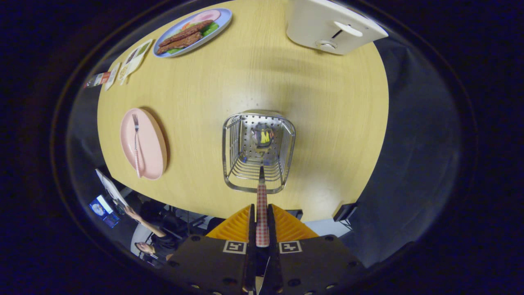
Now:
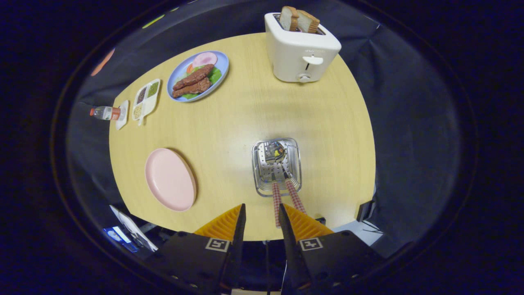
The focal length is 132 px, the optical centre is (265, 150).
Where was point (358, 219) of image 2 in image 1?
[335, 219]
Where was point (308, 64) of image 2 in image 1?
[338, 32]
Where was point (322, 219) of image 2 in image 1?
[299, 212]
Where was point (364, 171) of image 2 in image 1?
[361, 171]
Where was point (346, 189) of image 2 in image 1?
[335, 185]
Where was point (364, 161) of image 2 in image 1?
[365, 160]
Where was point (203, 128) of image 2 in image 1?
[182, 86]
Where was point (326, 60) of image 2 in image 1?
[361, 35]
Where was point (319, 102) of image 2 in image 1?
[337, 77]
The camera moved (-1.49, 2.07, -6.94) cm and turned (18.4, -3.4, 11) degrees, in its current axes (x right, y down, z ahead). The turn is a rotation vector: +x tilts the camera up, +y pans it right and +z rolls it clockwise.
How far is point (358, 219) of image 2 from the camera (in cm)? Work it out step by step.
In image 1: (335, 219)
Lens distortion: too large to triangulate
Depth ≈ 28.3 cm
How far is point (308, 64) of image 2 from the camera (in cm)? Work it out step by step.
In image 1: (338, 32)
Lens distortion: too large to triangulate
Depth ≈ 20.1 cm
